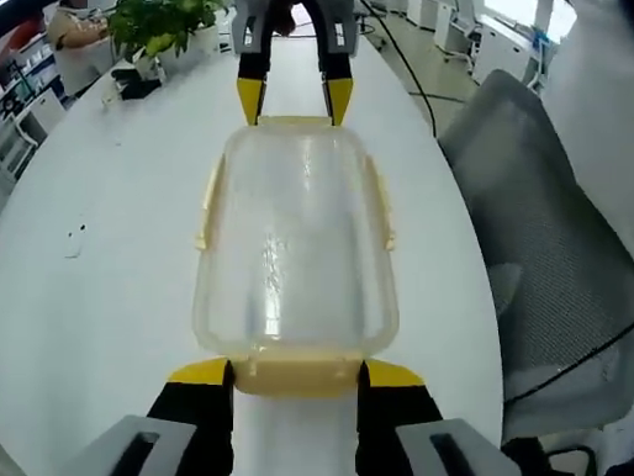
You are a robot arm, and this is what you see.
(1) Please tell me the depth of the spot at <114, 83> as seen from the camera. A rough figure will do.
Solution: about 46 cm
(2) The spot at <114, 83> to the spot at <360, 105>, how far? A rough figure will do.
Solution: about 66 cm
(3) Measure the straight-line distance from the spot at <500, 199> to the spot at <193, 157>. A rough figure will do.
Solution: about 49 cm
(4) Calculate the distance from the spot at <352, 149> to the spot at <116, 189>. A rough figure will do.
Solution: about 39 cm
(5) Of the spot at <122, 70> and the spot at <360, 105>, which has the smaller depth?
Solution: the spot at <360, 105>
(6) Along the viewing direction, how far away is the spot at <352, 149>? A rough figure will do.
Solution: about 22 cm
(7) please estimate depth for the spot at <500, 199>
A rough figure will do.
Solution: about 34 cm
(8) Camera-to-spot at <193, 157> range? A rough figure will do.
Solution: about 36 cm
